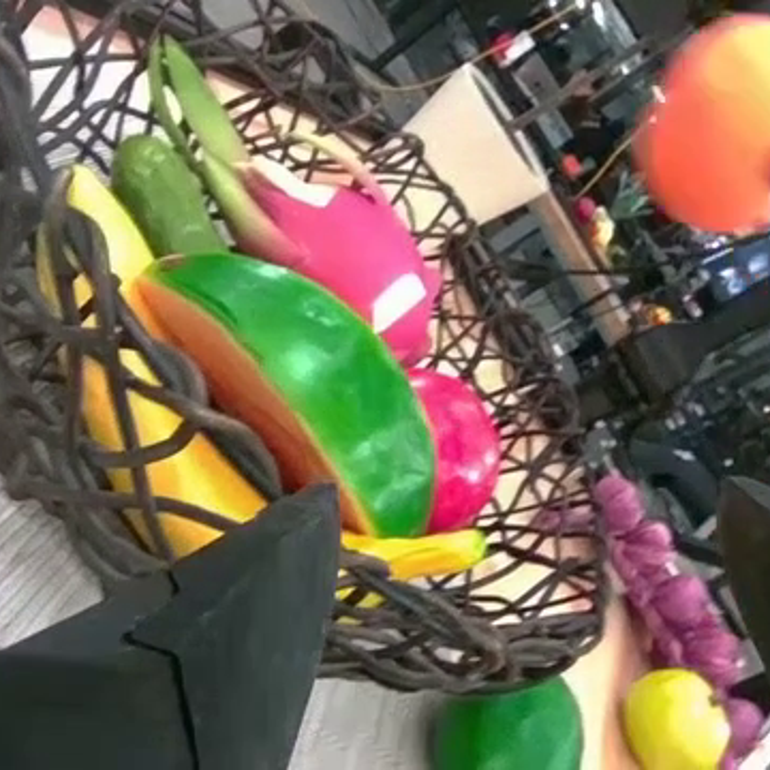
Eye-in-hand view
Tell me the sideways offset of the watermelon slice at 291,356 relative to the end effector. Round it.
6 cm to the left
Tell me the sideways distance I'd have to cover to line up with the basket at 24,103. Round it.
10 cm to the left
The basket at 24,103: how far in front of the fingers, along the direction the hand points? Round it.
5 cm
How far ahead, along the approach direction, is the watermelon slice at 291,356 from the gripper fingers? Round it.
8 cm
